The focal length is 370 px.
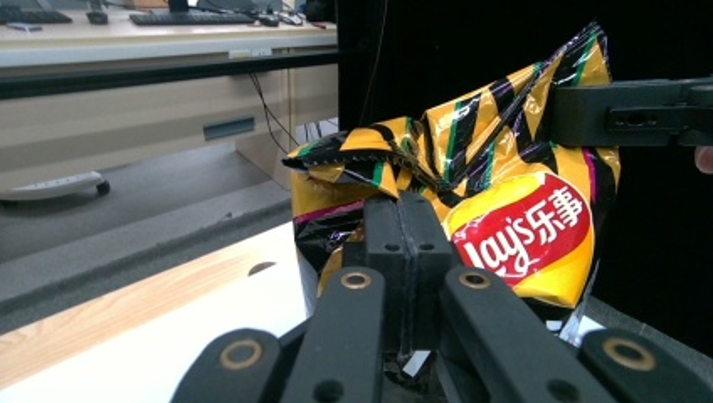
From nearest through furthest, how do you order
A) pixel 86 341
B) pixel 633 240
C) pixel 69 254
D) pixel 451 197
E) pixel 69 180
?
pixel 451 197
pixel 86 341
pixel 633 240
pixel 69 254
pixel 69 180

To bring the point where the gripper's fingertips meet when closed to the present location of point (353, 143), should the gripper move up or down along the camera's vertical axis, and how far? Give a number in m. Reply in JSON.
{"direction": "up", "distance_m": 0.026}

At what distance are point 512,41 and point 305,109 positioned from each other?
888 millimetres

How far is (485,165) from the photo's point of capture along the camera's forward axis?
0.499ft

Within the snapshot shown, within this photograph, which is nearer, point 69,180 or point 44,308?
point 44,308

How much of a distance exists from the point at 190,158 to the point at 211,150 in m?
0.14

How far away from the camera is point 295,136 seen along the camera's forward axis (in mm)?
1650

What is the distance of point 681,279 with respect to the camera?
87.3cm

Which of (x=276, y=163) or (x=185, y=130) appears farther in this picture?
(x=276, y=163)

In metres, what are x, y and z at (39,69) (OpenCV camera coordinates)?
(-0.848, -0.354, 0.968)

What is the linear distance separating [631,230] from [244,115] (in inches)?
52.65

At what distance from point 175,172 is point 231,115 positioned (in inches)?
25.01

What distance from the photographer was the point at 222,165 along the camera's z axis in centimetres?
194.8

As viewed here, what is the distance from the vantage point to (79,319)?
0.41m

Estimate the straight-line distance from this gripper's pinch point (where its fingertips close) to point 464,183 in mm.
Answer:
51

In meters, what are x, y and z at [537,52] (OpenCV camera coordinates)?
(0.500, -0.414, 1.006)

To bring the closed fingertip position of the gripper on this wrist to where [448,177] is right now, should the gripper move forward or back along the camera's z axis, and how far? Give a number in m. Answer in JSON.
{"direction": "forward", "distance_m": 0.037}

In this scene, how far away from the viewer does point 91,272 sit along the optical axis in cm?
124.4

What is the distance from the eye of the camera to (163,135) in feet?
4.29

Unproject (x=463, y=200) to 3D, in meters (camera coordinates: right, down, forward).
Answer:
(0.039, 0.000, 0.135)

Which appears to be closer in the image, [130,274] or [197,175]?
[130,274]

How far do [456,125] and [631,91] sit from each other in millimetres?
63

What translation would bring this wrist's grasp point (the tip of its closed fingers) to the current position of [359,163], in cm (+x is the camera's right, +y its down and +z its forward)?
(-0.9, -1.9, 0.0)

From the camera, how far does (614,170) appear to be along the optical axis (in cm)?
13.4

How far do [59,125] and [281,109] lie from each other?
2.466 ft

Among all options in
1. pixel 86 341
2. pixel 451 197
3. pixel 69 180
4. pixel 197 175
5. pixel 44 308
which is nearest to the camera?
pixel 451 197

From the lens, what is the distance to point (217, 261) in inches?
19.76
